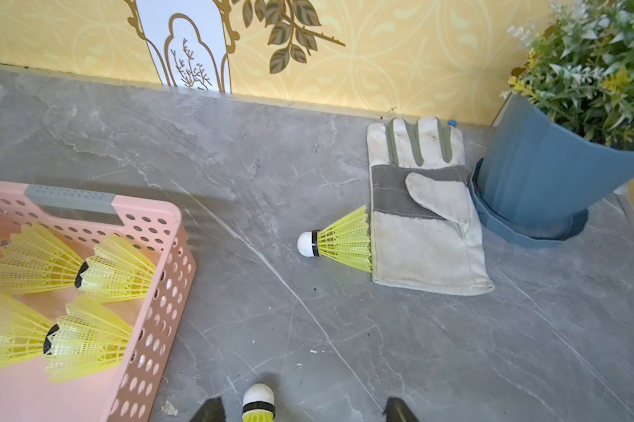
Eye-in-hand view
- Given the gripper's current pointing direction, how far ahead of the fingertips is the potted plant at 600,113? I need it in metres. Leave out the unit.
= 0.219
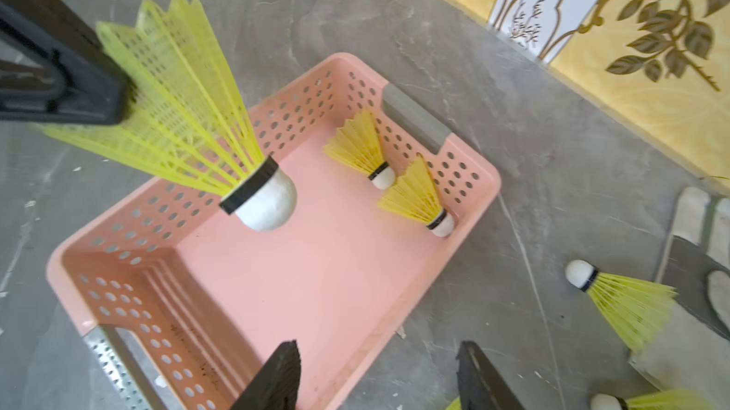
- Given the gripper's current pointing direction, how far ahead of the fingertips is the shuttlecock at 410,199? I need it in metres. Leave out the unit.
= 0.219
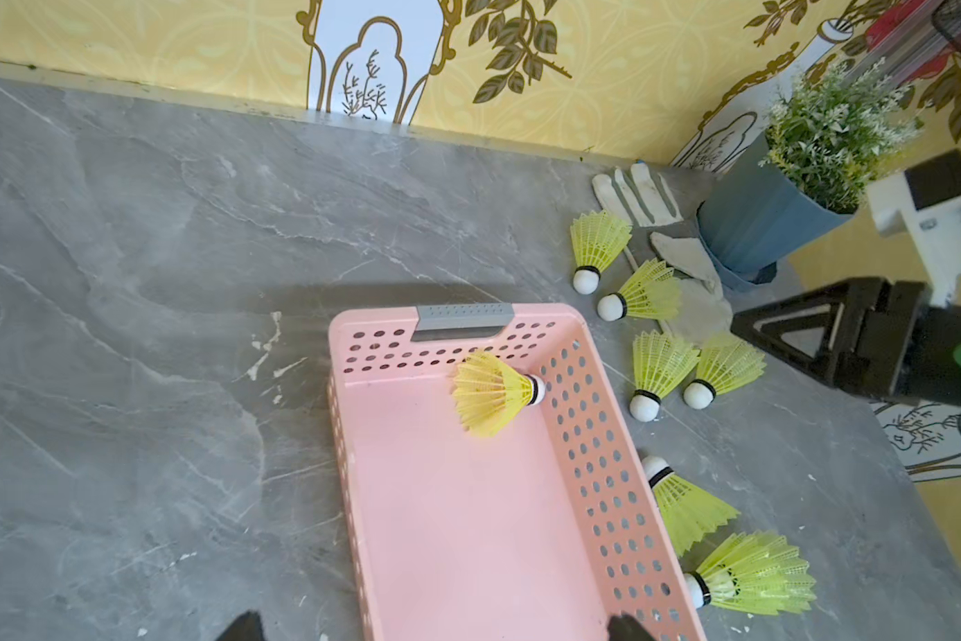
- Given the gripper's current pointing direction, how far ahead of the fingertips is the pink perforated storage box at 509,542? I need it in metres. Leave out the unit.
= 0.211
